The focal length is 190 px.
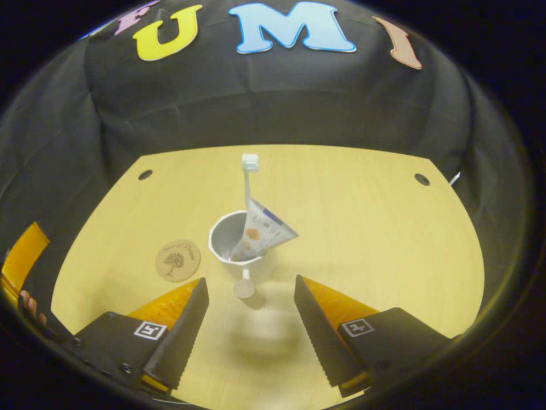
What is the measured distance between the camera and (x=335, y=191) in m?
0.354

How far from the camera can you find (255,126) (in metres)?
0.582

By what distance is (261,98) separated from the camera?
501 mm

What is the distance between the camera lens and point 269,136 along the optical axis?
605mm

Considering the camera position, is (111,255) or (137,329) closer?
(137,329)

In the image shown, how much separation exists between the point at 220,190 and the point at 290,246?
0.191m

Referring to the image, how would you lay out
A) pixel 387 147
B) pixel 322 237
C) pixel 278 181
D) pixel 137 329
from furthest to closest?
pixel 387 147 > pixel 278 181 > pixel 322 237 > pixel 137 329

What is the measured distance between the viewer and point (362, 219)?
29.7 centimetres

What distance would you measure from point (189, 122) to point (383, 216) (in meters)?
0.692

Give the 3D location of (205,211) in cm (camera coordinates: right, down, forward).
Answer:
(-11.9, 1.1, 31.5)

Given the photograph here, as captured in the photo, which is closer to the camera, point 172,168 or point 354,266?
point 354,266

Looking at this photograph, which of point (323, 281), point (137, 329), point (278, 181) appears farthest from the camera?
point (278, 181)

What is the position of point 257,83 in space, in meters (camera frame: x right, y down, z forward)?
(-0.028, -0.424, 0.459)

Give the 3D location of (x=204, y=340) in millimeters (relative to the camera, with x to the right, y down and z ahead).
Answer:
(-75, 180, 153)

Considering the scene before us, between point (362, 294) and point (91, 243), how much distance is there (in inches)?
20.18

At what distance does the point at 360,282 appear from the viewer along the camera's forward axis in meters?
0.213

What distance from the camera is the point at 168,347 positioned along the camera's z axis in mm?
46

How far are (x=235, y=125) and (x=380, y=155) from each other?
1.588 feet

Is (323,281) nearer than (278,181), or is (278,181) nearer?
(323,281)

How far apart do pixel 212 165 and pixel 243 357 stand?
1.457ft

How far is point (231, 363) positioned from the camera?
0.132 m

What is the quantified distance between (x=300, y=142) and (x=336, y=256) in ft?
1.573

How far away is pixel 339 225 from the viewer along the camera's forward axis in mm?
288
